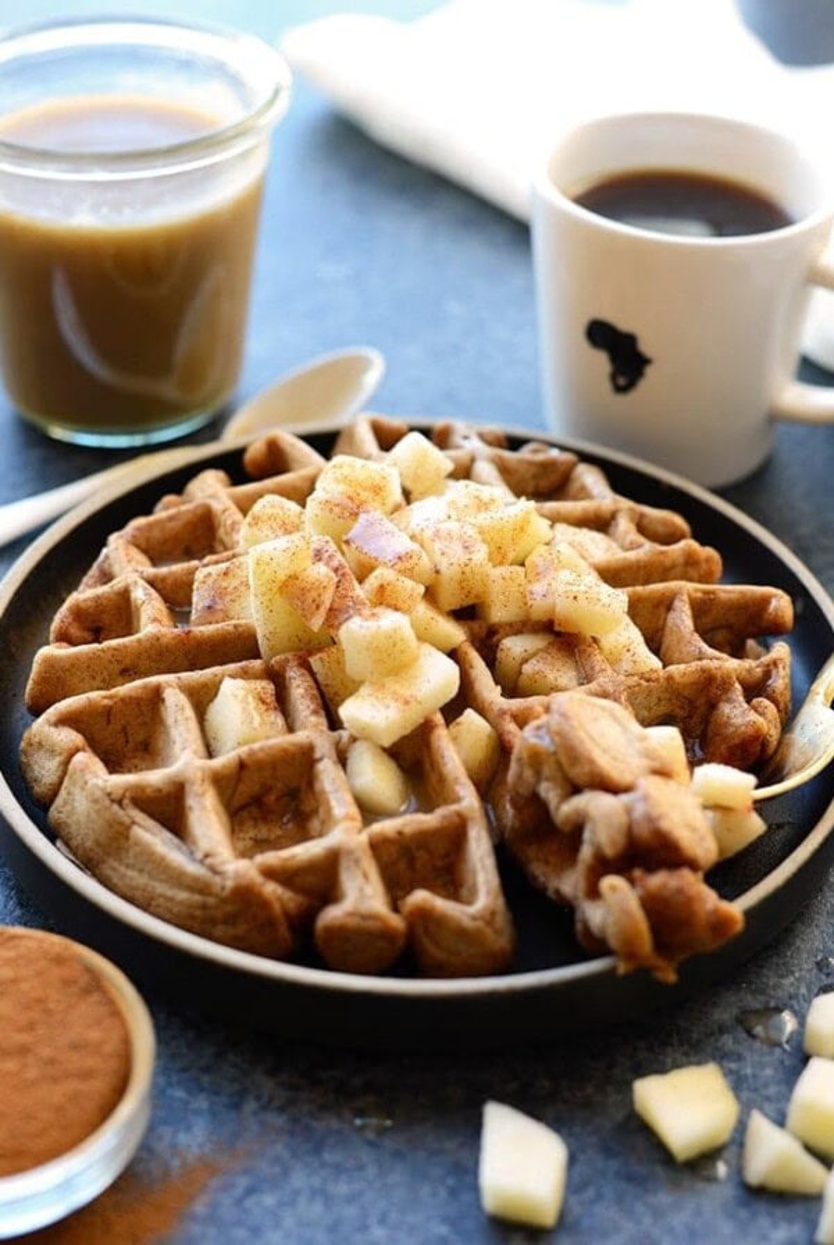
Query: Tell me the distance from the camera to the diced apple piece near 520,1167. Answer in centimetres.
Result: ~49.7 cm.
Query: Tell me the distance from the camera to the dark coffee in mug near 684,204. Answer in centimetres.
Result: ~70.3 cm.
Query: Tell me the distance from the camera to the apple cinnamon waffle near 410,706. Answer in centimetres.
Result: ~54.4 cm.
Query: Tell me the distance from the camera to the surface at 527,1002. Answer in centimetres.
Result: ~51.3 cm.
